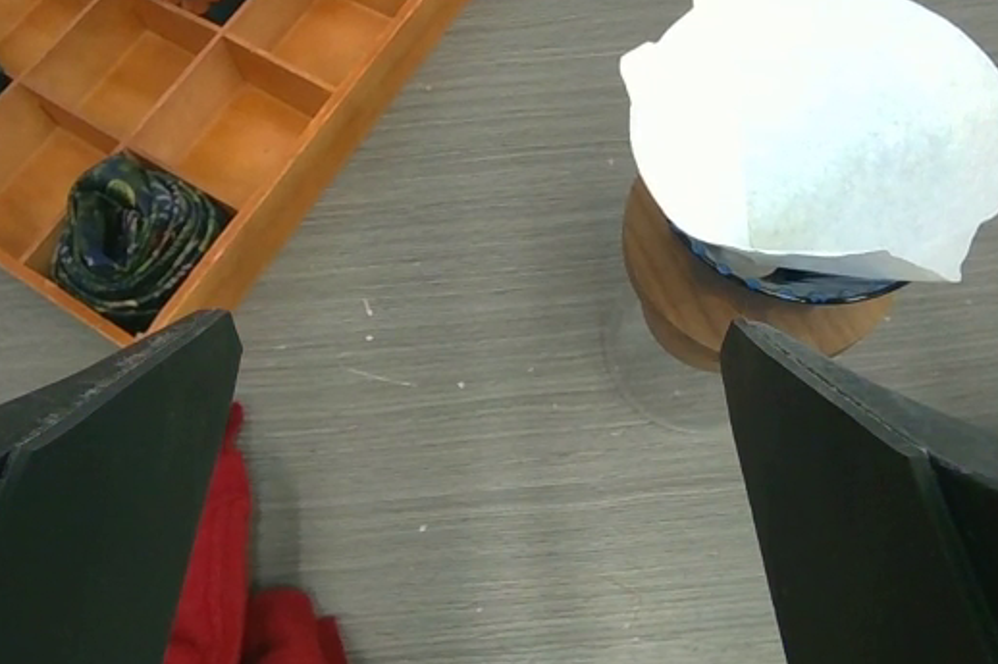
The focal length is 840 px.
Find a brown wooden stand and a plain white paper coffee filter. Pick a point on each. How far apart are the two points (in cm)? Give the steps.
Brown wooden stand: pixel (673, 301), depth ≈ 29.2 cm
Plain white paper coffee filter: pixel (821, 127), depth ≈ 27.9 cm
Offset in the image plane ≈ 7.6 cm
Depth offset = 29.2 − 27.9 = 1.3 cm
Total distance = √(offset in the image plane² + depth offset²) = √(7.6² + 1.3²) = 7.7 cm
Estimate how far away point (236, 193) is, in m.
0.483
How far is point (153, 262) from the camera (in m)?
0.409
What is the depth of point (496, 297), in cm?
45.2
